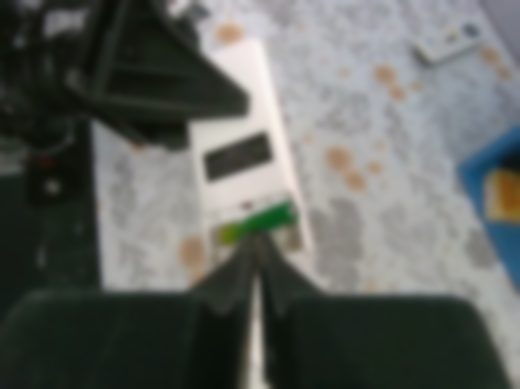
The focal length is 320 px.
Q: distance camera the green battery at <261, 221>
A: roughly 149 mm
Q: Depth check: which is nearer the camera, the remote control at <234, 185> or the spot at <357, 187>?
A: the remote control at <234, 185>
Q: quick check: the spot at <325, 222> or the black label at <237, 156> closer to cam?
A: the black label at <237, 156>
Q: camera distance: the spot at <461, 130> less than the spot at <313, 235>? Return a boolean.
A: false
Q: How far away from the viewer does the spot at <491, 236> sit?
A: roughly 428 mm
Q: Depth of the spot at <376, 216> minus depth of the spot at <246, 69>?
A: roughly 257 mm
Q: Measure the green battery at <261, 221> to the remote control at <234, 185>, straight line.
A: roughly 24 mm
